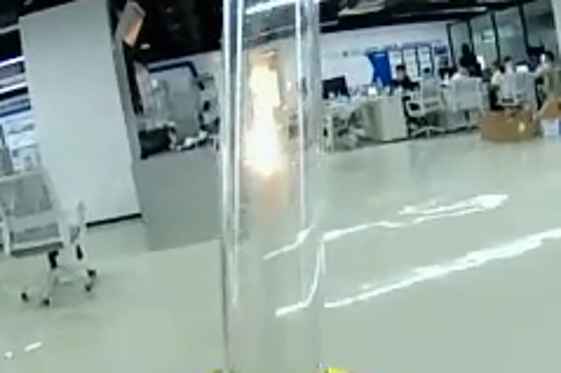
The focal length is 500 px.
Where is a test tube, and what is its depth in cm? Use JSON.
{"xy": [273, 73], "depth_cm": 9.9}
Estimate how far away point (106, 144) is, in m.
4.801
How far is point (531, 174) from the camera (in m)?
4.181
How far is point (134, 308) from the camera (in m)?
2.808
